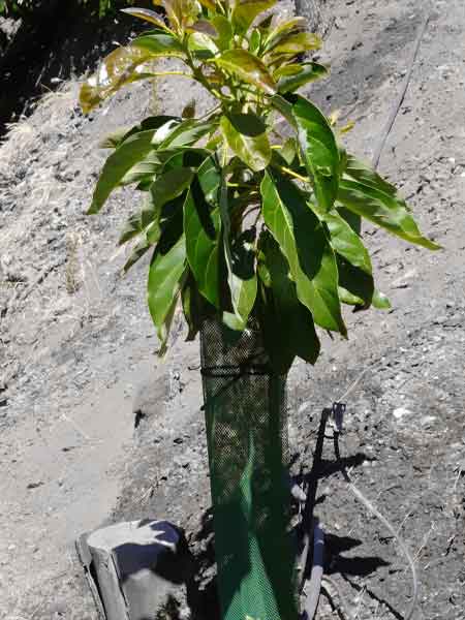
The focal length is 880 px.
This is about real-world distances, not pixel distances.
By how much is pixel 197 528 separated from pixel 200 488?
0.27 meters

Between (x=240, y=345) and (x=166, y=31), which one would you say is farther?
(x=240, y=345)

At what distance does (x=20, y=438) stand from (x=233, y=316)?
3.57 metres

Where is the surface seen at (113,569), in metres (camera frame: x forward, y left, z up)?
(3.12, 0.42, -0.92)

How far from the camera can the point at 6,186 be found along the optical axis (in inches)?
350

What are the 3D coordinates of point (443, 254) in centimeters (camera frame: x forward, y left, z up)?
(449, -108, 28)

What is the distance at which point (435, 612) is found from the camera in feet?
9.16

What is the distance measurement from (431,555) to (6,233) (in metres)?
6.03

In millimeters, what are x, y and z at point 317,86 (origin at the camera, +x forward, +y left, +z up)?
(6973, -674, 1769)

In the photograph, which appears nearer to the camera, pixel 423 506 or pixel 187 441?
pixel 423 506

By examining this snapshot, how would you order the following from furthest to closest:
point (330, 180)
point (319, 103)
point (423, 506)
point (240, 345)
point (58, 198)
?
1. point (58, 198)
2. point (319, 103)
3. point (423, 506)
4. point (240, 345)
5. point (330, 180)

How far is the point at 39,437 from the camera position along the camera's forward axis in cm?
529

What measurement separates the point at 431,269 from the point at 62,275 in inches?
143

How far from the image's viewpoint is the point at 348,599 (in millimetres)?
2959

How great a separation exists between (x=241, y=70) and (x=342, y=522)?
6.08ft

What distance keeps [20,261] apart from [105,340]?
210 cm

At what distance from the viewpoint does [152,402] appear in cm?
478

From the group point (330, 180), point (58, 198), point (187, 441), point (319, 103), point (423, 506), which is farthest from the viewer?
point (58, 198)

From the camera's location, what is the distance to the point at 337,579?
3039 mm

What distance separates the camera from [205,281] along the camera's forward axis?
210cm

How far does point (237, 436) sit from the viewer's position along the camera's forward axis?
8.48 feet

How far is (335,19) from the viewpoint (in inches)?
301

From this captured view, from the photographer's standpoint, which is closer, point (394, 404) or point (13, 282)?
point (394, 404)
